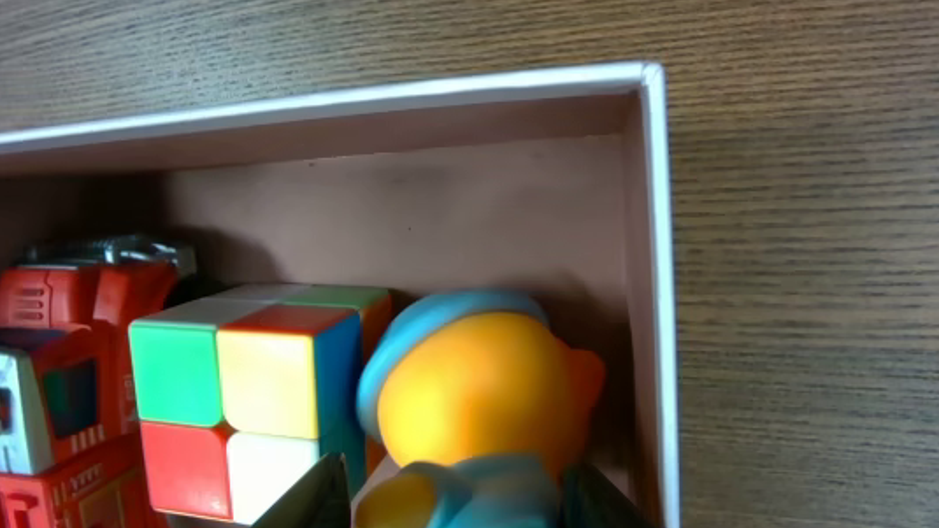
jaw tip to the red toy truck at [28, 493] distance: 11 centimeters
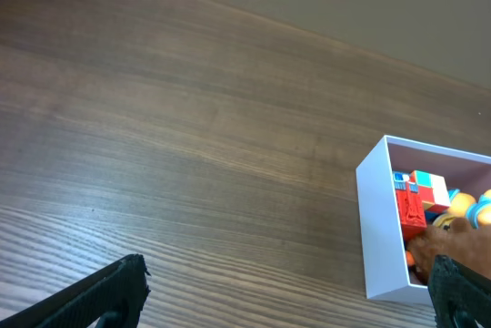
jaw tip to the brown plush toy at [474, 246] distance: 33 centimeters
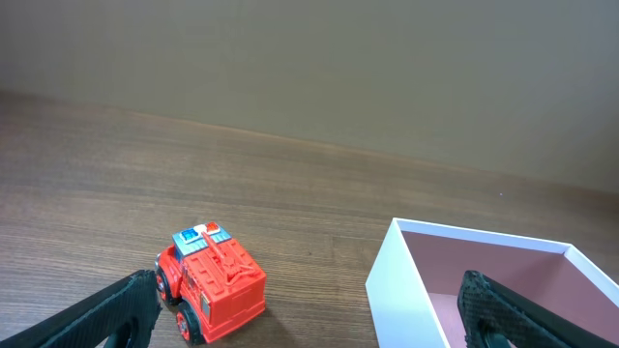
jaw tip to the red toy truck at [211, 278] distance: 13 centimeters
